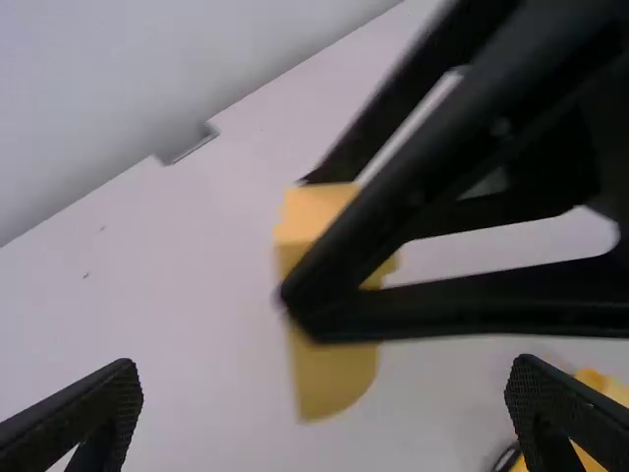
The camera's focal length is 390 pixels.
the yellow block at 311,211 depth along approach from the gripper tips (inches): 0.5
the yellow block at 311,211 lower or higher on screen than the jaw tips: higher
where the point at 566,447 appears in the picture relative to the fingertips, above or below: below
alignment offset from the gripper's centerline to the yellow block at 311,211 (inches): left by 0.1, then up by 1.6
